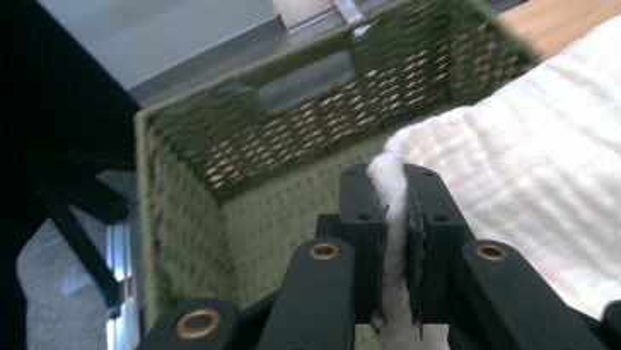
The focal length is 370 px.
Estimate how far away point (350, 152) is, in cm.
35.8
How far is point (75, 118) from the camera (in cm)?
101.7
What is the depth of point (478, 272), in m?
0.071
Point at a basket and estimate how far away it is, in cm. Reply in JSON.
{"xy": [280, 120], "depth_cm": 32.6}
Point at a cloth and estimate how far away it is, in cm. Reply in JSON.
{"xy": [546, 163], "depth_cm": 13.3}
